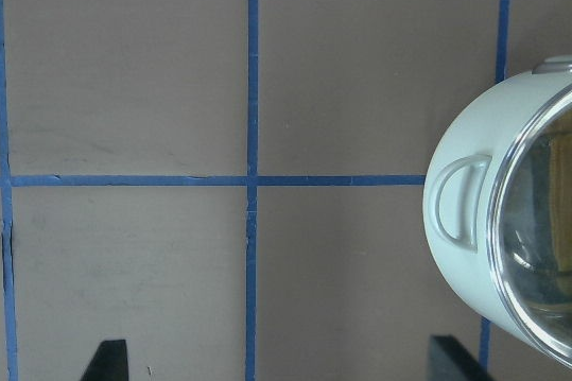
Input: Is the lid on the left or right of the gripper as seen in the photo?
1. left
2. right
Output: 2
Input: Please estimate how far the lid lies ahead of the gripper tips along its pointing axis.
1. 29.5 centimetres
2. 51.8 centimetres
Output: 1
